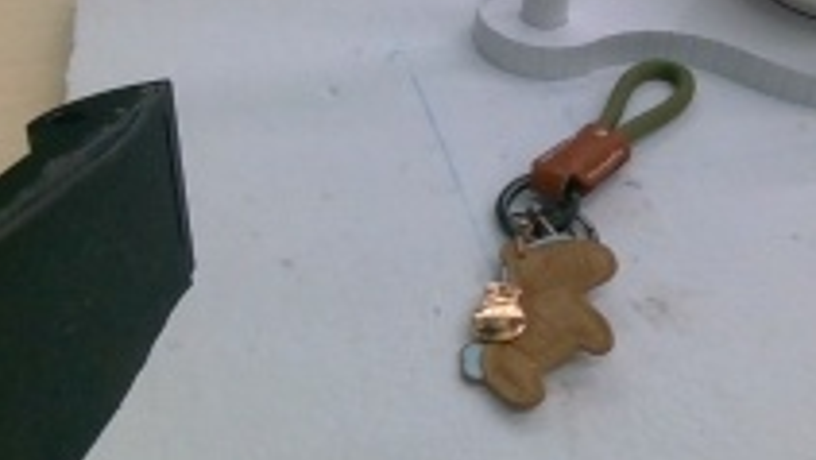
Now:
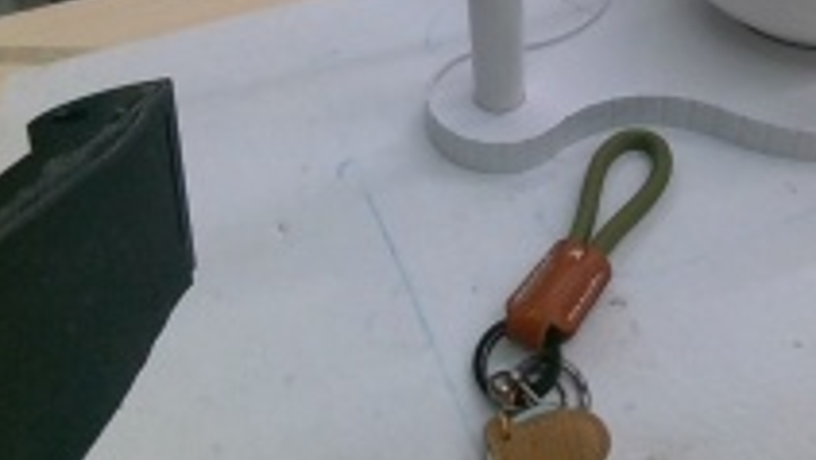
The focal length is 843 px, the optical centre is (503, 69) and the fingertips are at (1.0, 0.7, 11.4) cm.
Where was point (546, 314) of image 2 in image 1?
[569, 171]
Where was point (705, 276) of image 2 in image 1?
[716, 176]
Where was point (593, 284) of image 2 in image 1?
[615, 155]
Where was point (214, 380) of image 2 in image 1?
[259, 187]
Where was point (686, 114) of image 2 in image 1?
[712, 55]
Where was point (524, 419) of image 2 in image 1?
[539, 244]
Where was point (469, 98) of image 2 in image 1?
[517, 15]
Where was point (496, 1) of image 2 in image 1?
out of view
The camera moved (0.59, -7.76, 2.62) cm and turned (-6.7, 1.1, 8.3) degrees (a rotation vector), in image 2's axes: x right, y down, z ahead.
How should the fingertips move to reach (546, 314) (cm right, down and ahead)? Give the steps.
Same point in image 1: (569, 171)
Lens distortion: small
With the camera's turn undone = (569, 171) rotated by (6.7, -1.1, -8.3) degrees = (559, 63)
Parallax in y = 63 - 314 = -251 px
Pixels from centre = 63 - 69 = -6 px
Depth = (focal length * move down - pixels from centre * move ahead) / parallax = (843 * (-7.76) - (-6) * 2.62) / (-251) = (-6541.68 - (-15.72)) / (-251) = -6525.96 / (-251) = 26.0 cm
Right of the camera = (x - centre x) * depth / focal length = (546 - 503) * 26.0 / 843 = 1.3 cm
Down from the camera = (y - centre y) * depth / focal length = (314 - 69) * 26.0 / 843 = 7.6 cm
From the fingertips = (right, down, depth) - fingertips = (1.3, 7.6, 26.0) - (1.0, 0.7, 11.4) = (0.3, 6.9, 14.6) cm
Between the fingers? no
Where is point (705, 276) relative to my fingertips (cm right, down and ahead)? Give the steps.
Same point in image 1: (716, 176)
Lens distortion: small
With the camera's turn undone = (716, 176) rotated by (6.7, -1.1, -8.3) degrees = (704, 47)
Parallax in y = 47 - 276 = -229 px
Pixels from centre = 47 - 69 = -22 px
Depth = (focal length * move down - pixels from centre * move ahead) / parallax = (843 * (-7.76) - (-22) * 2.62) / (-229) = (-6541.68 - (-57.64)) / (-229) = -6484.04 / (-229) = 28.3 cm
Right of the camera = (x - centre x) * depth / focal length = (705 - 503) * 28.3 / 843 = 6.8 cm
Down from the camera = (y - centre y) * depth / focal length = (276 - 69) * 28.3 / 843 = 6.9 cm
From the fingertips = (right, down, depth) - fingertips = (6.8, 6.9, 28.3) - (1.0, 0.7, 11.4) = (5.8, 6.2, 16.9) cm
Between the fingers? no
